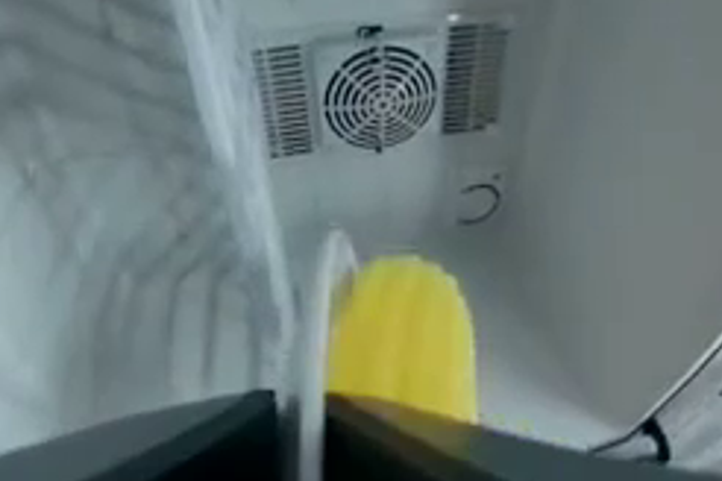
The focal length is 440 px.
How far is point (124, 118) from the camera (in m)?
0.301
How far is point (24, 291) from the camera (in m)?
0.259
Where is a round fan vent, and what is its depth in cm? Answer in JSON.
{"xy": [380, 98], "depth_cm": 29.9}
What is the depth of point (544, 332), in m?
0.326
